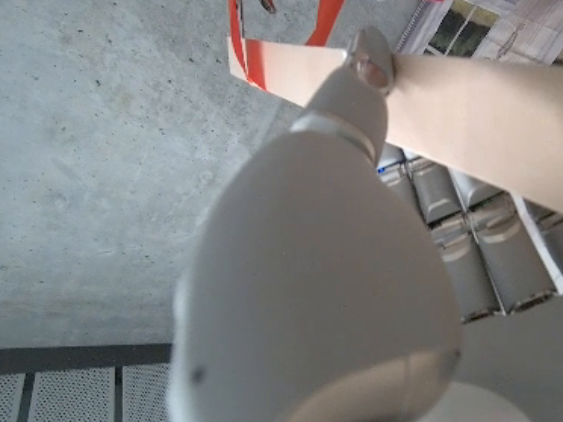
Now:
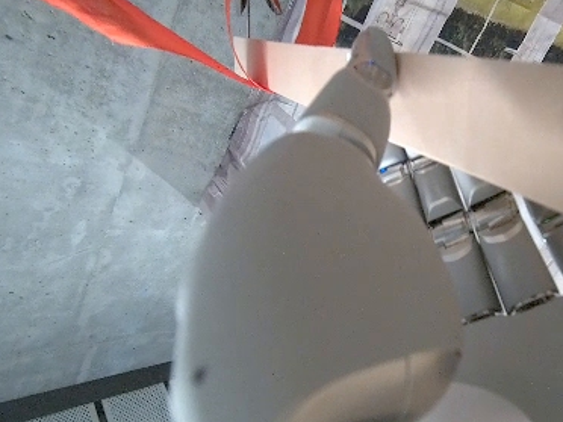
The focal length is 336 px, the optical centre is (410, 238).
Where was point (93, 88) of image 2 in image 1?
[237, 102]
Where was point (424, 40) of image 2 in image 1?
hidden
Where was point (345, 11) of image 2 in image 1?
[450, 54]
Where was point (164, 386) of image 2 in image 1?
hidden
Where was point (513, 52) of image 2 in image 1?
out of view
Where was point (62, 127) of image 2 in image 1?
[210, 130]
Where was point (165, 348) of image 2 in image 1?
hidden
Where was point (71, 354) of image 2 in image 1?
[175, 317]
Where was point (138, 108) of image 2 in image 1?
[265, 120]
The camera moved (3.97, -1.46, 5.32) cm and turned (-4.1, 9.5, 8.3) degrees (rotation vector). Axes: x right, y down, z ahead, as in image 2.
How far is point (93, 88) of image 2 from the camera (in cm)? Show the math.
Same point in image 1: (237, 102)
Lens distortion: small, but non-square pixels can throw off triangulation
Depth by eye: about 73.4 cm
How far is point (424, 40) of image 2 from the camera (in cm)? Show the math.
Same point in image 1: hidden, so can't triangulate
Depth by eye: about 61.4 cm
